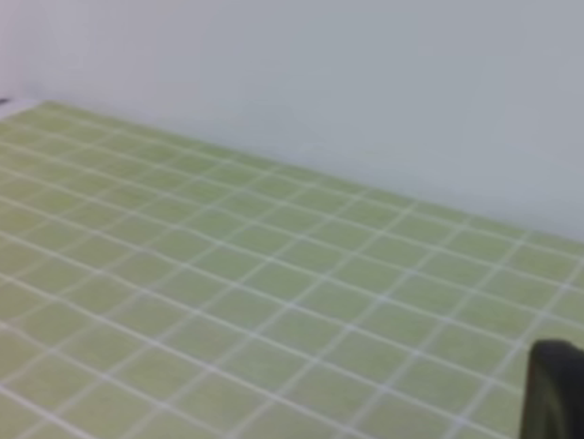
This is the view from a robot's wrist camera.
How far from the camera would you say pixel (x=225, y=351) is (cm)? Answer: 50.0 cm
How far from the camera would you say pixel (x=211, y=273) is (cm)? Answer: 58.3 cm
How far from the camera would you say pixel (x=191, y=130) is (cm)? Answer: 80.4 cm
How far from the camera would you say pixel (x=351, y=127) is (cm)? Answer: 68.5 cm
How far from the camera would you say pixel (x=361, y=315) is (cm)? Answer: 52.8 cm
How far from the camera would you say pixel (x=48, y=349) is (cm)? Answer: 50.9 cm
